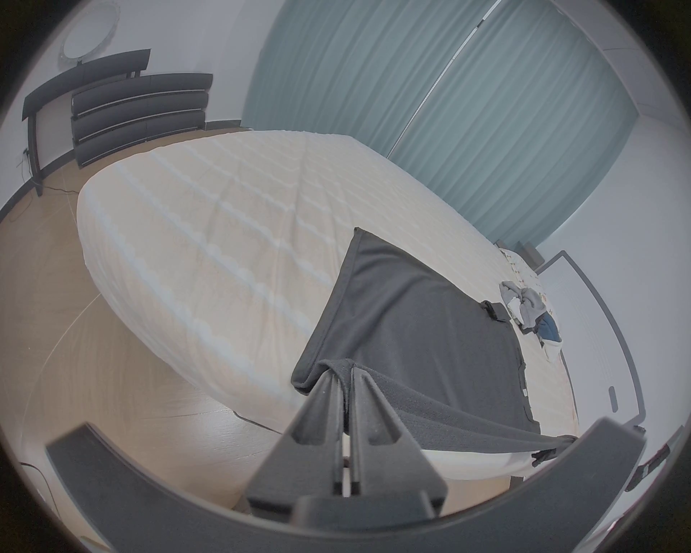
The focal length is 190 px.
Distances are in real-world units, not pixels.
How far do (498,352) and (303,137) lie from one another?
975 mm

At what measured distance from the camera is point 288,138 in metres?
0.57

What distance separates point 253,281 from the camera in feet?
0.68

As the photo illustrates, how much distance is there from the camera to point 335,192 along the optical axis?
0.44m

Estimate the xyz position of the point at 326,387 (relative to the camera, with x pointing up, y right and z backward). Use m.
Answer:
(-0.047, -0.007, -0.071)

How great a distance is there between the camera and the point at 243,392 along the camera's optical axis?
0.16 metres

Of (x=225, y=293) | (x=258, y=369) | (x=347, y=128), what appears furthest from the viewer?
(x=347, y=128)

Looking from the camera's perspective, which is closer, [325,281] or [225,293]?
[225,293]

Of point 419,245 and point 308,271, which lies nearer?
point 308,271

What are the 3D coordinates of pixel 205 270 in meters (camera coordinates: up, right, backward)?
(0.007, -0.158, -0.184)

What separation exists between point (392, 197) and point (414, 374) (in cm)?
57.2

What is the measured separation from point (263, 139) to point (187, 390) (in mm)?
771

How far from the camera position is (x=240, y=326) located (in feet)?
0.57

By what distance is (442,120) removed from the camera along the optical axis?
3.450 feet

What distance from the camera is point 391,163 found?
107.8 cm

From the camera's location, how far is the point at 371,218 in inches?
17.23

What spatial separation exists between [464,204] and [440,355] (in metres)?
1.66

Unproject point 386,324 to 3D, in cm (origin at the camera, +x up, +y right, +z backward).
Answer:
(-6.7, 6.0, -25.2)

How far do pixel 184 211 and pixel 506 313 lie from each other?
81.9 centimetres

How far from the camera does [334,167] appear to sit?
21.69 inches

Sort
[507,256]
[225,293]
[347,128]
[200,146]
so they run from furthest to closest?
[347,128] → [507,256] → [200,146] → [225,293]

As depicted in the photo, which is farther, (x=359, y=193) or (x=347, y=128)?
(x=347, y=128)

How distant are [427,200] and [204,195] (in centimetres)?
93.1
